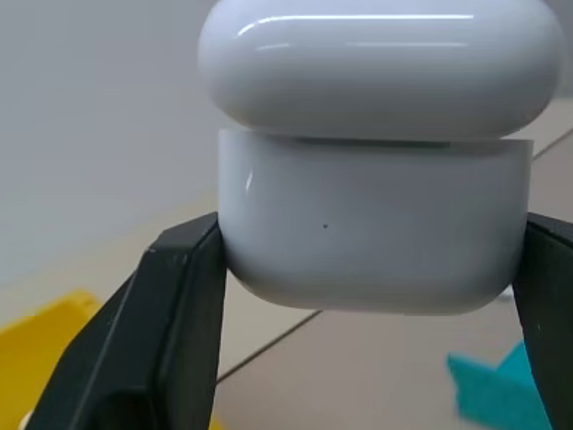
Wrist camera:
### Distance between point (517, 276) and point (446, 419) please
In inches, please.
That's roughly 7.4 inches.

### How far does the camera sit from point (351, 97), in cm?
Roughly 7.3 centimetres.

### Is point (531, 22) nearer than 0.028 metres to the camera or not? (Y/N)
N

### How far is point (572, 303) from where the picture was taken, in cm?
Somewhere near 7.3 centimetres.

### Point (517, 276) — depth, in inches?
That's 3.6 inches.

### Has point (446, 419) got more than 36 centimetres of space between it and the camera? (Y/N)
N

